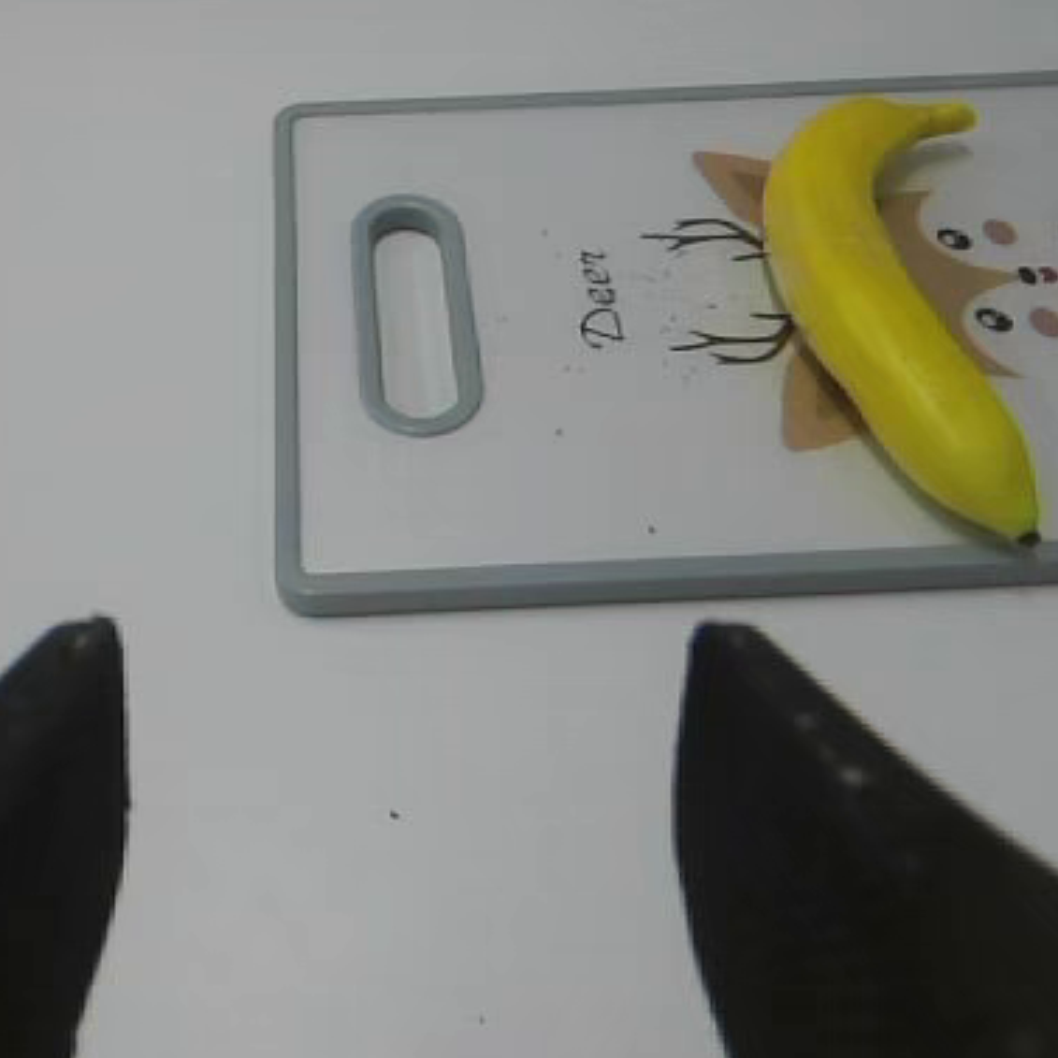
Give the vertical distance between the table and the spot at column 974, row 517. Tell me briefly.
Its height is 0.016 m.
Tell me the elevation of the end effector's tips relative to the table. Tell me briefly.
The tips are 0.236 m up.
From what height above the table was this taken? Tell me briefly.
It's 0.347 m up.
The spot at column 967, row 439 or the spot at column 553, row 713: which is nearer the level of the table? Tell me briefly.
It's the spot at column 553, row 713.
